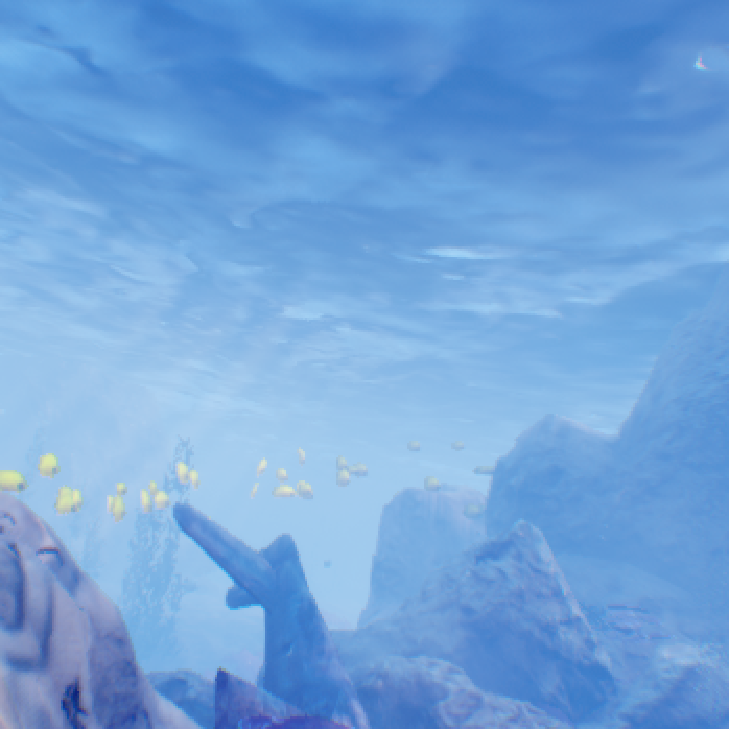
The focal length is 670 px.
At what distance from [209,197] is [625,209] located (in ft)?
34.7

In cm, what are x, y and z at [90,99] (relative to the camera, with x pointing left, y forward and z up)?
(612, 1413, 591)

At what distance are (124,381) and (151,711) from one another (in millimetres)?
38311

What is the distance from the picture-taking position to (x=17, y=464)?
41667 mm

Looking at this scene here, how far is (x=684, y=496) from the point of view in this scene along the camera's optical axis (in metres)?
16.7

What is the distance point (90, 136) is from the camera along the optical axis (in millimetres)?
15582

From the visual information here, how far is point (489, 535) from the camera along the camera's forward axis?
1413 centimetres

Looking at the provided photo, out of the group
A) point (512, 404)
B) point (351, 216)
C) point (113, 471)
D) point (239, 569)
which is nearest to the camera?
point (239, 569)

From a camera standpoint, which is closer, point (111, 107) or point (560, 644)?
point (560, 644)

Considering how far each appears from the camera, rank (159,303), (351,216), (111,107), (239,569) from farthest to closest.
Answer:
1. (159,303)
2. (351,216)
3. (111,107)
4. (239,569)

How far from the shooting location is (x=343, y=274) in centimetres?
2225

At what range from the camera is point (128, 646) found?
22.8ft

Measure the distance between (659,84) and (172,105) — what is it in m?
9.60

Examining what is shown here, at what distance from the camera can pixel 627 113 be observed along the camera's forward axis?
519 inches

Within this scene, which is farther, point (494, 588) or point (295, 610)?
point (494, 588)

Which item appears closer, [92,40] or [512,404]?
[92,40]

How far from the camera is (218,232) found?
20.1m

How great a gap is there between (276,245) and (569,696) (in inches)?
554

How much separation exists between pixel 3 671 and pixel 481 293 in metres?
20.0

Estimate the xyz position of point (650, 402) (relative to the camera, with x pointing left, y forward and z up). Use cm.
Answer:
(-712, 1779, -91)

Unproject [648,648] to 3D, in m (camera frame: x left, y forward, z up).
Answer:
(-5.24, 13.35, -5.31)

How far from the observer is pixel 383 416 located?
44908mm

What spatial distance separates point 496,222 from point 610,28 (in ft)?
22.6
